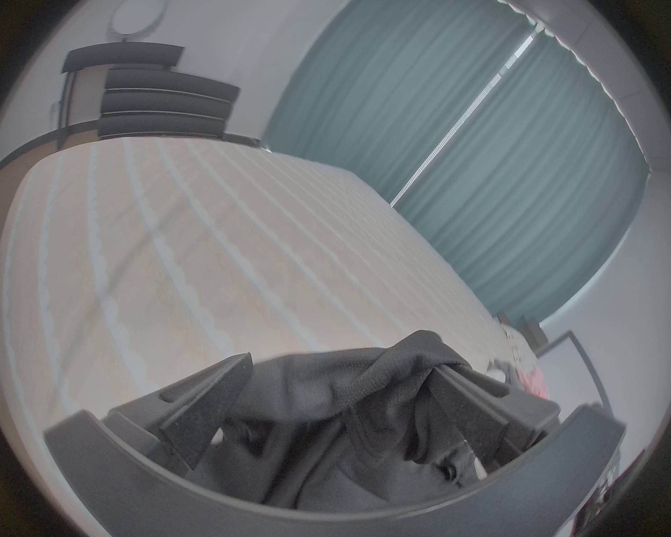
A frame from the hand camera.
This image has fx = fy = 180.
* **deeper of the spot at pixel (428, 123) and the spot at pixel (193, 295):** the spot at pixel (428, 123)
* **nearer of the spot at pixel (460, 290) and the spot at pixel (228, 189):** the spot at pixel (228, 189)
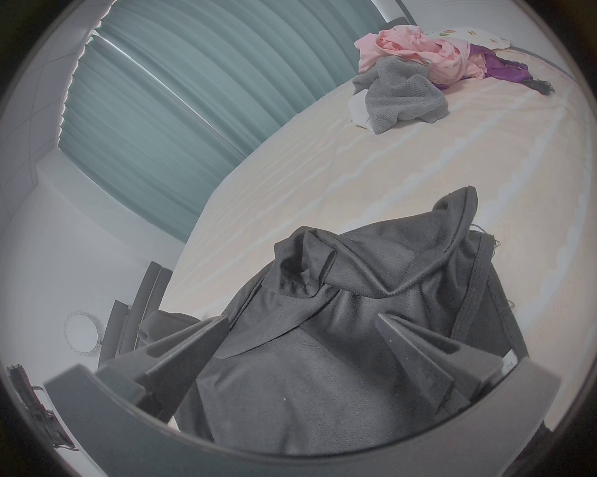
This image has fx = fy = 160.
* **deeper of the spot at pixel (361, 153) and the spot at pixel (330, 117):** the spot at pixel (330, 117)
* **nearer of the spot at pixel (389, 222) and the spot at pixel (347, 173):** the spot at pixel (389, 222)
